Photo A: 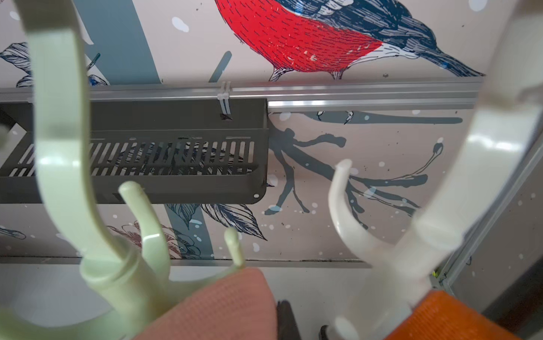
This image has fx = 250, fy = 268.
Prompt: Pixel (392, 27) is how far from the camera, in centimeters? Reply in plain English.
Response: 33.9cm or so.

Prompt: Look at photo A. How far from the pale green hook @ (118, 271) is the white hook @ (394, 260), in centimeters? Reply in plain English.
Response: Best guess: 9.3cm.

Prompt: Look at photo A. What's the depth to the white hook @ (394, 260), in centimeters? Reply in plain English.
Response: Looks like 9.2cm.

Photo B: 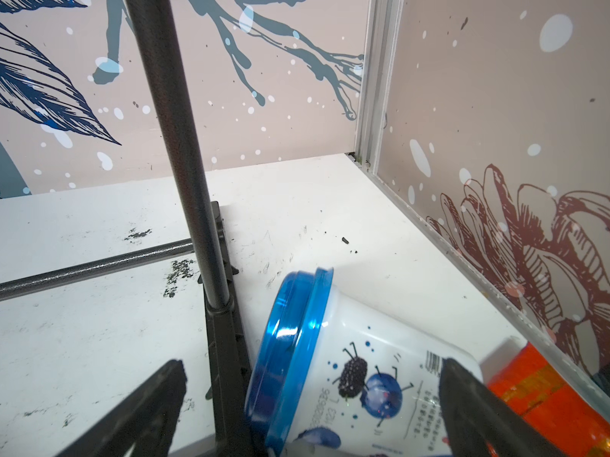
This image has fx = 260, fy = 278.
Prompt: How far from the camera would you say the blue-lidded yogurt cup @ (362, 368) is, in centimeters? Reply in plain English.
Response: Approximately 12.6cm.

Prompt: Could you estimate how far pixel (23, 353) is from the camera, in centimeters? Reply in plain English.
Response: Close to 20.8cm.

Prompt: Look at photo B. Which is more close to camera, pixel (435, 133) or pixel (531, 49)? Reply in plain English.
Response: I'd say pixel (531, 49).

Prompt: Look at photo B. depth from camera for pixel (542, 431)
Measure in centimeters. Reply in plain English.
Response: Estimated at 14.8cm.

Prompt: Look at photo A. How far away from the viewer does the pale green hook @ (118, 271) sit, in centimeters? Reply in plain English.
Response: Looks like 7.7cm.

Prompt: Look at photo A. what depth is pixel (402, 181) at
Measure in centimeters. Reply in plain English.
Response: Around 49.2cm.

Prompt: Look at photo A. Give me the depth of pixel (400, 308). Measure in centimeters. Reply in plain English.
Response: Somewhere near 9.6cm.

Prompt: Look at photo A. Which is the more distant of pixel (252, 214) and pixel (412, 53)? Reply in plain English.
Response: Pixel (252, 214) is the more distant one.

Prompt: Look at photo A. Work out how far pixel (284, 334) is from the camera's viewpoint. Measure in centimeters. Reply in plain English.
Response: Approximately 7.5cm.

